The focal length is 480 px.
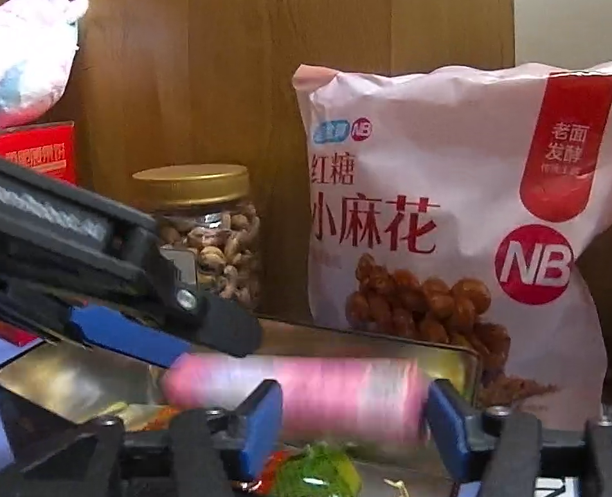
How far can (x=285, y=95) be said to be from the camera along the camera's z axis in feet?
0.97

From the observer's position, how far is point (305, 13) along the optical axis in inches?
11.01

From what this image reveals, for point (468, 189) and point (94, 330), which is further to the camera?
point (468, 189)

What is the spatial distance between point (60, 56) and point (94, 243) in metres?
0.35

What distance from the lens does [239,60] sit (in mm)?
312

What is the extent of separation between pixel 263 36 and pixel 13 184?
236mm

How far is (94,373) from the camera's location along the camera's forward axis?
217mm

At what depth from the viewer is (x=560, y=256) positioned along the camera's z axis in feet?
0.69

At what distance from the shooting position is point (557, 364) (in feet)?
0.73

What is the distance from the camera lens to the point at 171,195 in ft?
0.98

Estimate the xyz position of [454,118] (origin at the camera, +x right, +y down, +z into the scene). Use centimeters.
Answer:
(7.1, -6.4, 21.9)

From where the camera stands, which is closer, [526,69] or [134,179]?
[526,69]

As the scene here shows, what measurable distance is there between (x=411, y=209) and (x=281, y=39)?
0.15 m

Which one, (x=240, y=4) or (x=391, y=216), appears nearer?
(x=391, y=216)

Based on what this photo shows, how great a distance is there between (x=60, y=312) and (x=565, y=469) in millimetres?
185

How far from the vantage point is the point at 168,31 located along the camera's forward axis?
1.132ft

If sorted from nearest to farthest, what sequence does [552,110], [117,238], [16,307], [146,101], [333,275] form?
1. [117,238]
2. [16,307]
3. [552,110]
4. [333,275]
5. [146,101]

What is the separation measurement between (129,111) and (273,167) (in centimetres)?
16.0

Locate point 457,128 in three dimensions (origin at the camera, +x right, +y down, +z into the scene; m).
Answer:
(0.073, -0.059, 0.220)

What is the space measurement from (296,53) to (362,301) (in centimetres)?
16.1

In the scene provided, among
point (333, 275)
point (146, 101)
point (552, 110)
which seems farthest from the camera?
point (146, 101)

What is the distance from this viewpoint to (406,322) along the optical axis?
246mm

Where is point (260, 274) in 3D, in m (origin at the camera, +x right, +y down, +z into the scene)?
(-0.032, 0.018, 0.332)
